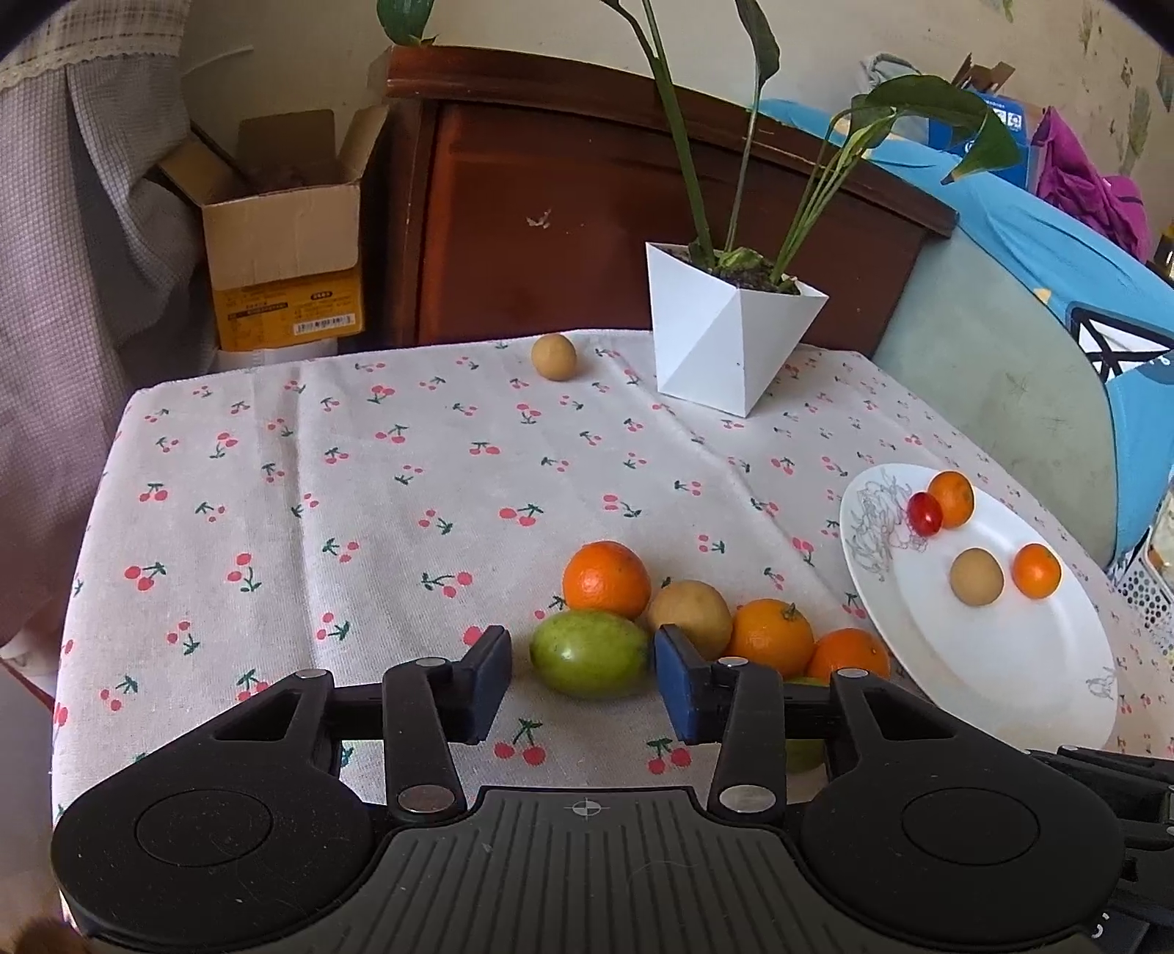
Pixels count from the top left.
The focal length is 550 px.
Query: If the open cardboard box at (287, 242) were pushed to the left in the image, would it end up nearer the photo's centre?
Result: No
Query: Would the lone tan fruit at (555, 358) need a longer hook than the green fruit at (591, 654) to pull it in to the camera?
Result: Yes
